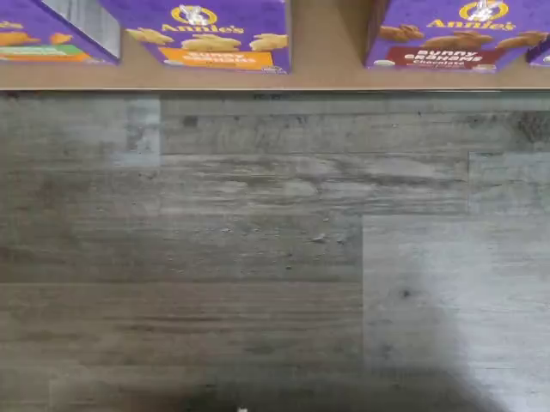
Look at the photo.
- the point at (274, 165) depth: 0.629 meters
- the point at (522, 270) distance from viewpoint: 0.617 meters
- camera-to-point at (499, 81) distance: 0.551 meters
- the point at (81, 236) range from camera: 0.641 meters
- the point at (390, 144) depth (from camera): 0.624 meters
